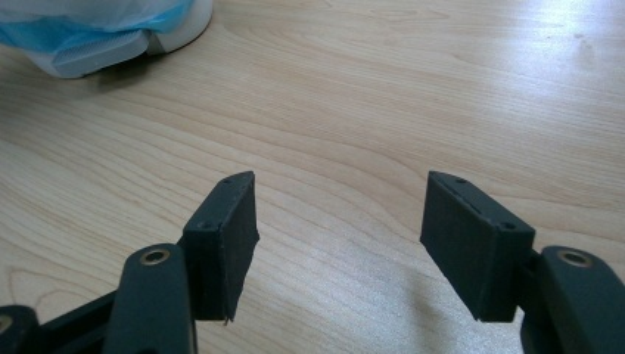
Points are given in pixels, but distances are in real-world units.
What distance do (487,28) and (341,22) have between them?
107mm

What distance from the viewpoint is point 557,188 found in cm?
14.0

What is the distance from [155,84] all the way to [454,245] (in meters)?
0.24

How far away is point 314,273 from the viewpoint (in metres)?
0.13

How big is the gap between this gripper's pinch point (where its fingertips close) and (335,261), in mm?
37

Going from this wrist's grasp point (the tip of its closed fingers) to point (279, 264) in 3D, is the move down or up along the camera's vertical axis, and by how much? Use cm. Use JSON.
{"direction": "down", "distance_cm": 3.1}

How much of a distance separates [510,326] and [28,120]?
328mm

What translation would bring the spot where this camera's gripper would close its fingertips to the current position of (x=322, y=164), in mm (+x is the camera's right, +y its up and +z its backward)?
(-4, 13, -57)

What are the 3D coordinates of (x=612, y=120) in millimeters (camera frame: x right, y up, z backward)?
(149, 28, -158)

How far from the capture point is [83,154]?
0.21 meters

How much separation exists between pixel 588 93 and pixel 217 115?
0.702 ft

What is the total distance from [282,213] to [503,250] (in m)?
0.10

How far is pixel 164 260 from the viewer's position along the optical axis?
0.07m

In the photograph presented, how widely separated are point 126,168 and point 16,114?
14.2 cm

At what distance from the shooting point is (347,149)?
17.3 cm

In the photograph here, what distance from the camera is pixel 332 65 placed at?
0.22 m

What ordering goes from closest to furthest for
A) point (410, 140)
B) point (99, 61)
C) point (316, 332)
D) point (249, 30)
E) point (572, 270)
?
point (572, 270)
point (316, 332)
point (410, 140)
point (99, 61)
point (249, 30)

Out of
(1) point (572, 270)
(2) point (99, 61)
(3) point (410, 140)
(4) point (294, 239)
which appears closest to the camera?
(1) point (572, 270)

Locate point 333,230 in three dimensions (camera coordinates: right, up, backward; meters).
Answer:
(0.010, -0.024, -0.144)

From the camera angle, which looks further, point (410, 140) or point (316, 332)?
point (410, 140)

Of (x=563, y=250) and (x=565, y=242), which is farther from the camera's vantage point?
(x=565, y=242)

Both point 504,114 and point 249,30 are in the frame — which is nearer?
point 504,114

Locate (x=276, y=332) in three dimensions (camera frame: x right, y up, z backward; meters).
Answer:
(-0.013, -0.059, -0.121)

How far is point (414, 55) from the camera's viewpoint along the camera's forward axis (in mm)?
216

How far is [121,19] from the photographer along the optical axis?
0.23 meters

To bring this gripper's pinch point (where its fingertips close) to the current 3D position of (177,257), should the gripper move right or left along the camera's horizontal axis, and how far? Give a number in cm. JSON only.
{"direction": "left", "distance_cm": 3.6}

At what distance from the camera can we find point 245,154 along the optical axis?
182 mm
